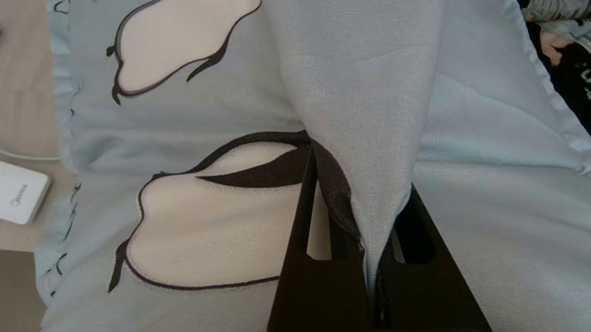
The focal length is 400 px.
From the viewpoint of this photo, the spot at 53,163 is 421mm away.
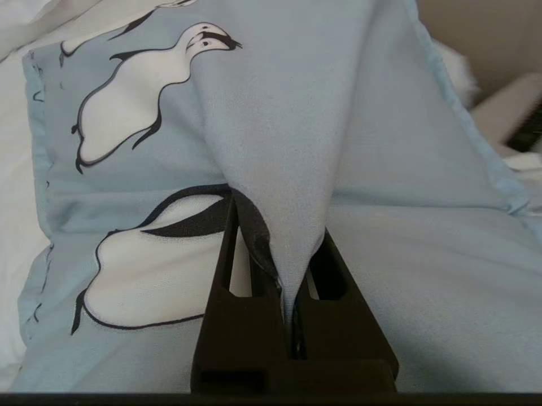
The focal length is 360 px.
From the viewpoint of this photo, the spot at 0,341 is 599mm away.
